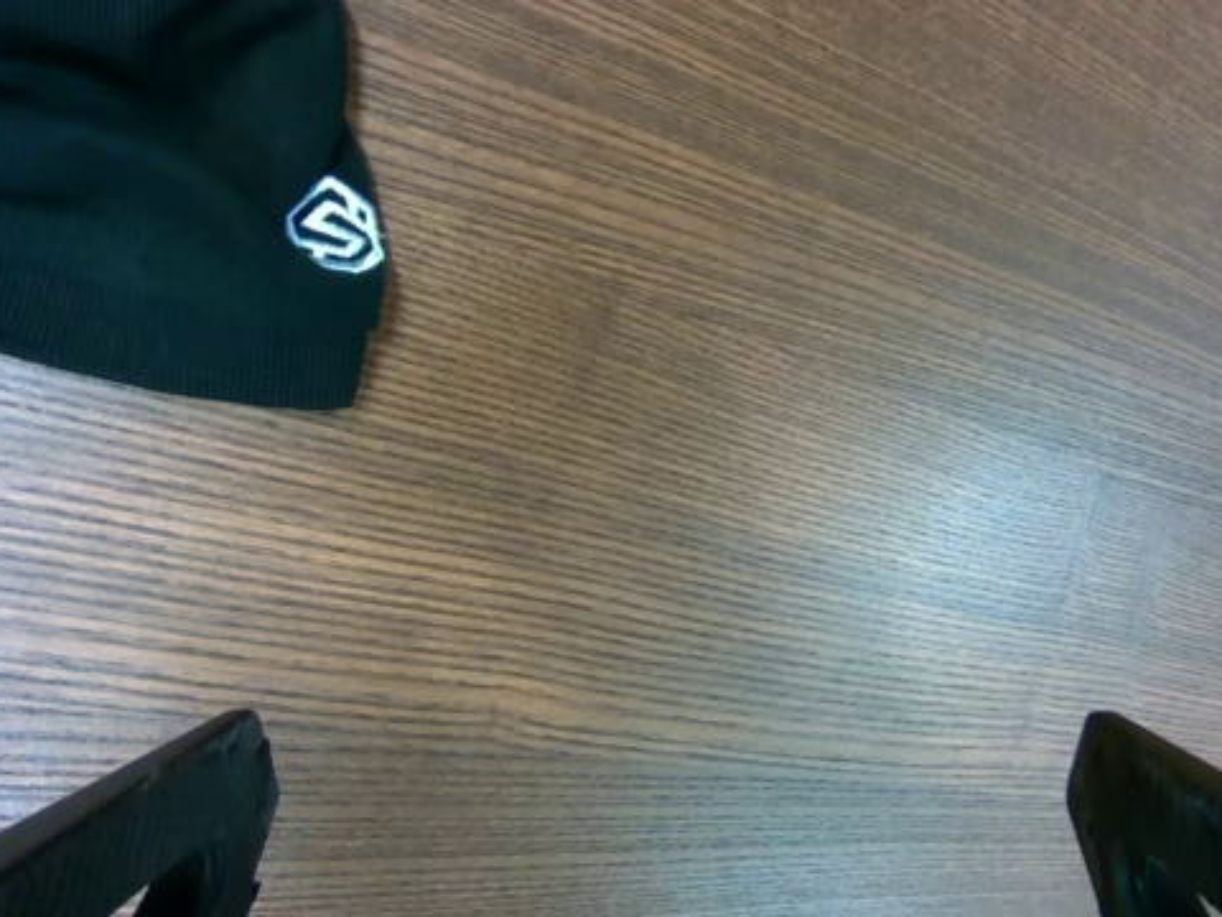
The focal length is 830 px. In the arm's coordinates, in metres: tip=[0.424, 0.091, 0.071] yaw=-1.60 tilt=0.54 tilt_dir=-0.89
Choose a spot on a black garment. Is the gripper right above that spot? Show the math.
Black garment: pixel (120, 202)
Going straight down, the gripper lands at: (503, 579)
Error right in the picture ~ -0.062 m
Error up in the picture ~ 0.069 m
Picture right, in the arm's axes = (cos(yaw), sin(yaw)) = (cos(-1.60), sin(-1.60)) = (-0.029, -1.000)
Picture up, in the arm's axes = (-sin(yaw), cos(yaw)) = (1.000, -0.029)
Move = error right * picture right + error up * picture up = -0.062 * (-0.029, -1.000) + 0.069 * (1.000, -0.029) = (0.071, 0.060) m
New position = tip + move = (0.424, 0.091) + (0.071, 0.060) = (0.495, 0.151) m
Length of the move = sqrt(0.071**2 + 0.060**2) = 0.093 m
Lined up (within 0.02 m)? 0.093 >= 0.02, so no
